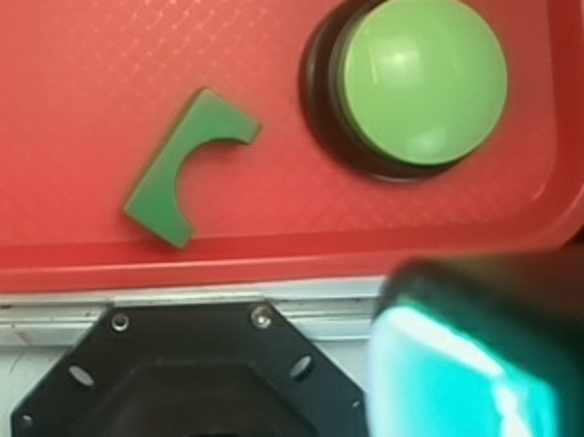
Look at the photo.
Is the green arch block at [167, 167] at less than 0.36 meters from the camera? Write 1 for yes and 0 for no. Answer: 1
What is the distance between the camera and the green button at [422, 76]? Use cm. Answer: Around 28 centimeters.
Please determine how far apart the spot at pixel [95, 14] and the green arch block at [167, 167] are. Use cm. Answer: Around 8 centimeters.
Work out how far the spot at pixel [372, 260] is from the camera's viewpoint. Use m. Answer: Around 0.31 meters.
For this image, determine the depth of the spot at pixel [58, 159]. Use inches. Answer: Around 11 inches.
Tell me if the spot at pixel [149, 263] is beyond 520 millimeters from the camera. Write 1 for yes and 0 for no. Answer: 0
